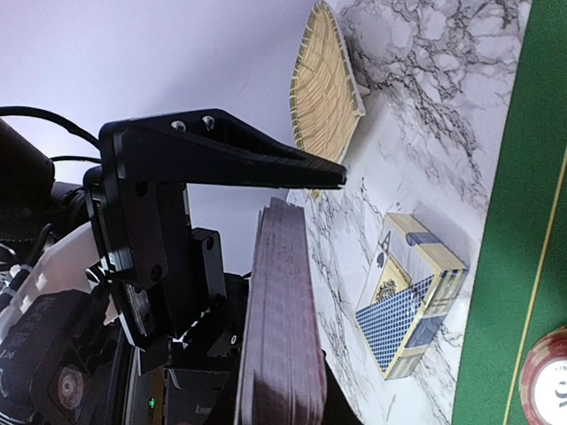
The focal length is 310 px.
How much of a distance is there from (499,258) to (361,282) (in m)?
0.153

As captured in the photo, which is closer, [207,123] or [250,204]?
[207,123]

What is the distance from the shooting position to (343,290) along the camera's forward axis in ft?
0.968

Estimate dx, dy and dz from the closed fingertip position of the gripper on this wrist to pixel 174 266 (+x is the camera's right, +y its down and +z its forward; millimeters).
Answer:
(-49, -26, 43)

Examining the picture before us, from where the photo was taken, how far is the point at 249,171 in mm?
101

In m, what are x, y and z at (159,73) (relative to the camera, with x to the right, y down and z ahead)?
(-0.189, -0.221, 0.437)

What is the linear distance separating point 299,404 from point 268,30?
490mm

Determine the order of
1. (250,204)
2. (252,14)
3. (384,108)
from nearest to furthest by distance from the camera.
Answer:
1. (384,108)
2. (252,14)
3. (250,204)

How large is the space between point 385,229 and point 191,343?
0.134 m

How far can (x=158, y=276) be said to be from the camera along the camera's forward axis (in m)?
0.125

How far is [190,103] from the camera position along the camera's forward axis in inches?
18.74

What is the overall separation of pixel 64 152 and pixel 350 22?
0.529 meters

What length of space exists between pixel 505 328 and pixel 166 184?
0.164m

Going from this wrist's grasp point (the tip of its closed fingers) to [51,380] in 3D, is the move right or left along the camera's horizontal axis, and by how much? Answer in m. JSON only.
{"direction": "left", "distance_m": 0.067}

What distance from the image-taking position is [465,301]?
135 millimetres

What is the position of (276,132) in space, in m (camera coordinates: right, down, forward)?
(0.001, -0.139, 0.532)

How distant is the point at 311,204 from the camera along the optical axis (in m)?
0.416

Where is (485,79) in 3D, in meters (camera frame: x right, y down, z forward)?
(0.108, -0.068, 0.122)

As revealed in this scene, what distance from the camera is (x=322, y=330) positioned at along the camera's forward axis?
34.2 centimetres

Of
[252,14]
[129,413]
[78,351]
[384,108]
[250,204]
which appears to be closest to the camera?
[78,351]

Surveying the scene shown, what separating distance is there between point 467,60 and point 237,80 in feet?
1.299

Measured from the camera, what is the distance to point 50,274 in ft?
0.310

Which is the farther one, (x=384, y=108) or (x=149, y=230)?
(x=384, y=108)

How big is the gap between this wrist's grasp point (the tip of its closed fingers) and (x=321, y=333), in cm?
27.5

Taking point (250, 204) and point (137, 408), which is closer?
point (250, 204)

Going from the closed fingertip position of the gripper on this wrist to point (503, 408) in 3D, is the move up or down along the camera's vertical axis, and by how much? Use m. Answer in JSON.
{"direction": "down", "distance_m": 0.038}

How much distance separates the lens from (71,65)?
391mm
